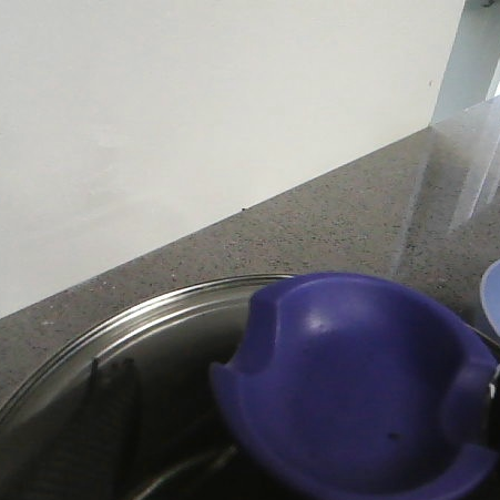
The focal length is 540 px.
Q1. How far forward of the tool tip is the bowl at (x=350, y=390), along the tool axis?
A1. 6 millimeters

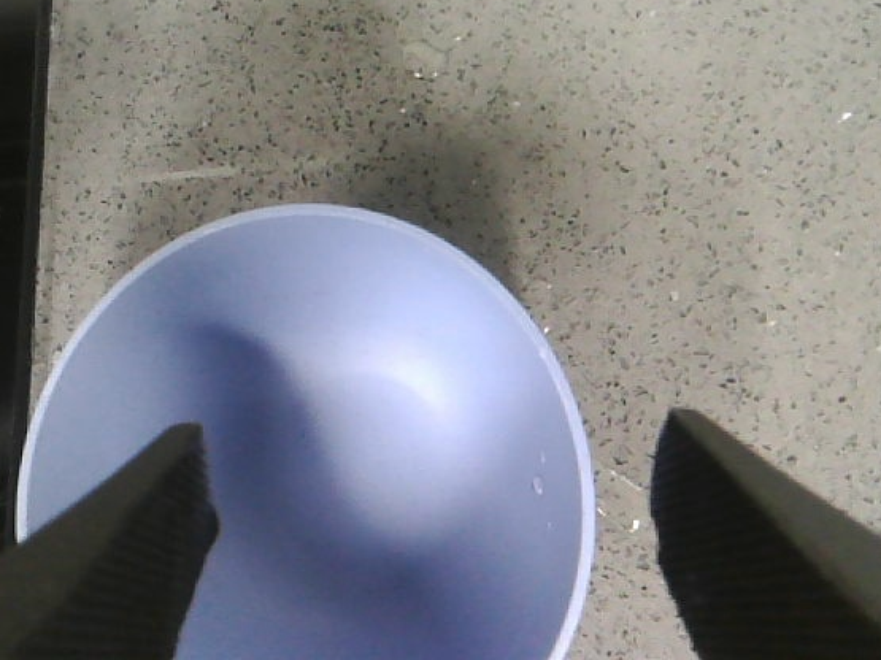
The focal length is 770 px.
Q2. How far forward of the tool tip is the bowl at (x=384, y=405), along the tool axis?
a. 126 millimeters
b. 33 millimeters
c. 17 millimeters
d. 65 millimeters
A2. a

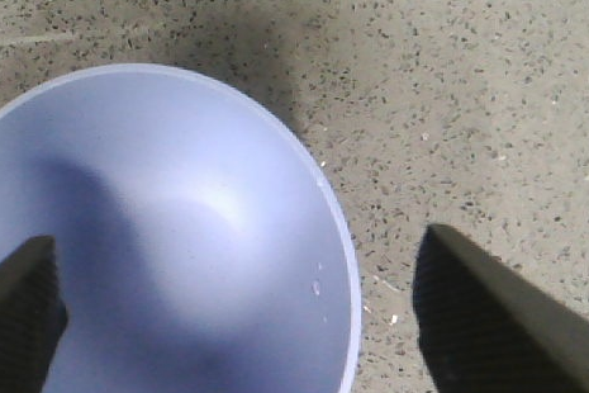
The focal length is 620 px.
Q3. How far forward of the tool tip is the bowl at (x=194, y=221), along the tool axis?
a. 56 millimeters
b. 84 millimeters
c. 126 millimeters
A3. c

